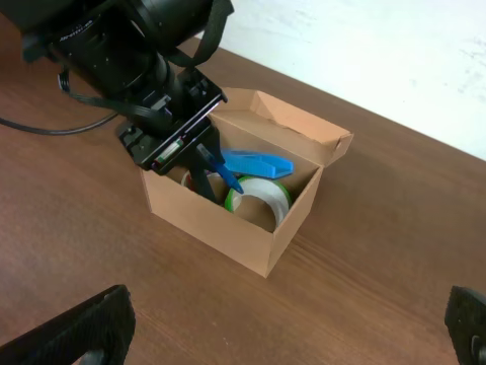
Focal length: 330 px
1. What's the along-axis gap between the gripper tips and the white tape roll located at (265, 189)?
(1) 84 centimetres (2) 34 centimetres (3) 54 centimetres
2
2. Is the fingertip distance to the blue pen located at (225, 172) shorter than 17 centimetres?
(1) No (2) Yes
1
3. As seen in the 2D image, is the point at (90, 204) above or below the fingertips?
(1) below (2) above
2
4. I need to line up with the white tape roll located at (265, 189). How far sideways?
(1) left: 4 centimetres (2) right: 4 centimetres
1
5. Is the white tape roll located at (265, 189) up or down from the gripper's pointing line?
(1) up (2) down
2
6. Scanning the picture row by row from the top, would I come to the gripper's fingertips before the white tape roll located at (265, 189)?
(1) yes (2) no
2
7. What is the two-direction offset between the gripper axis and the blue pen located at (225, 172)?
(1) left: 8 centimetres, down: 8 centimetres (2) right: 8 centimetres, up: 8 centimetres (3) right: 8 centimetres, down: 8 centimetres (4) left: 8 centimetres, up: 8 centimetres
1
